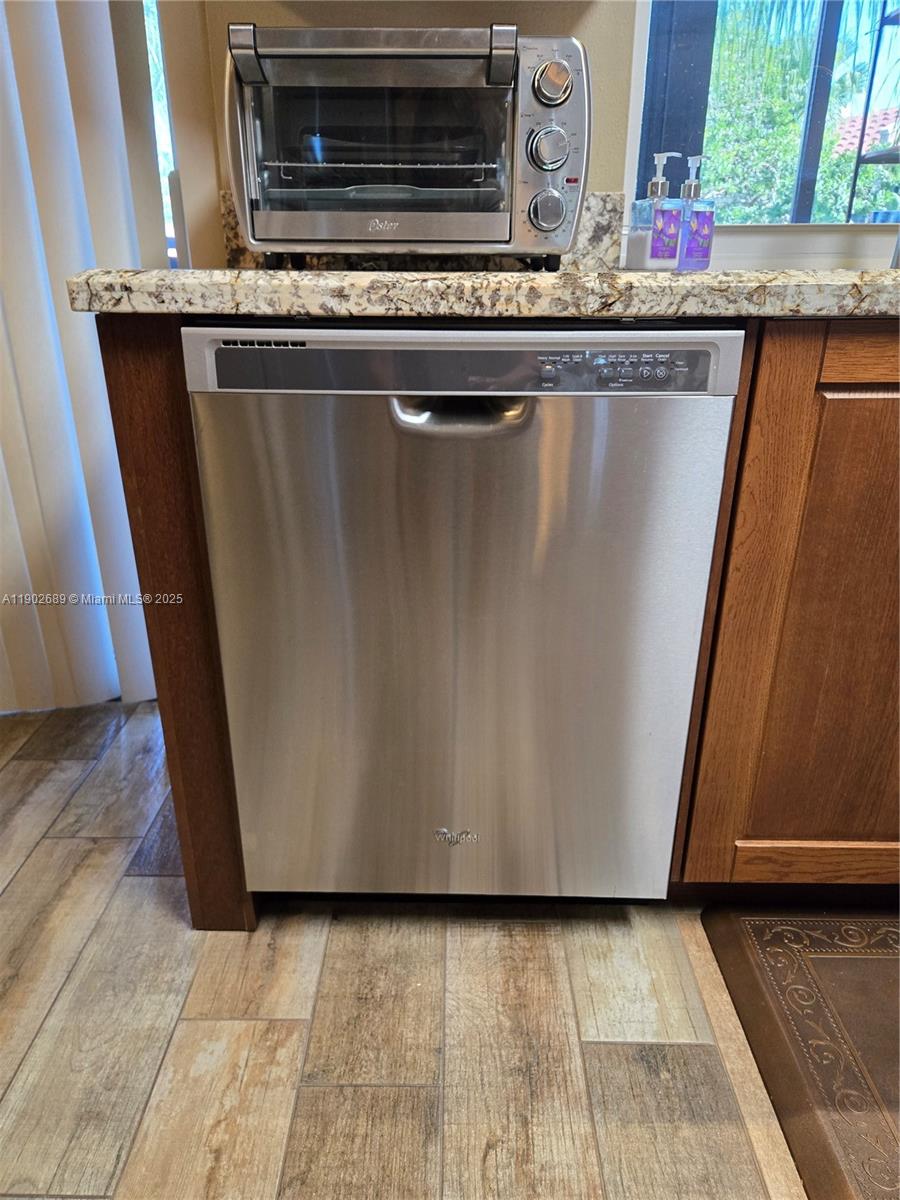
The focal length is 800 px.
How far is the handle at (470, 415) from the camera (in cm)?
90.1
